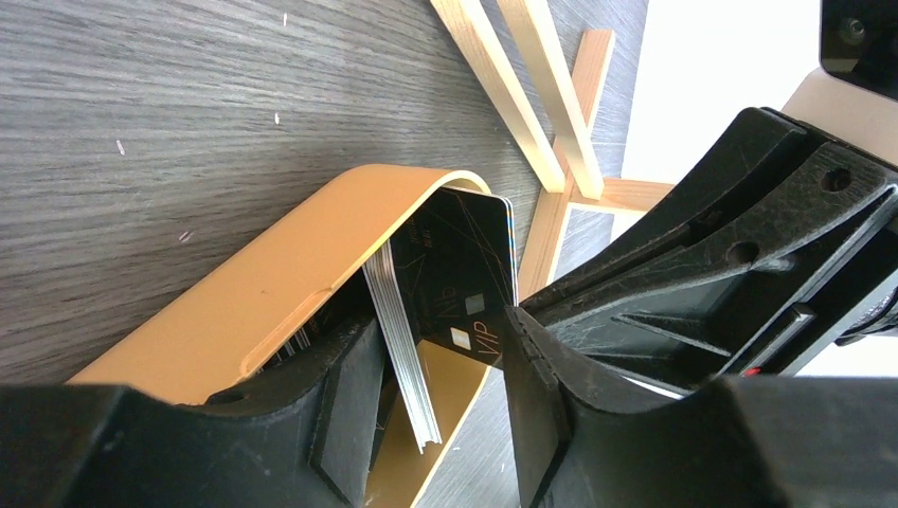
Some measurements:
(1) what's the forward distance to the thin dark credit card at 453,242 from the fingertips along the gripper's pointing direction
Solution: 2.7 cm
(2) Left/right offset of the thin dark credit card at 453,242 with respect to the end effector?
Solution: 0.4 cm right
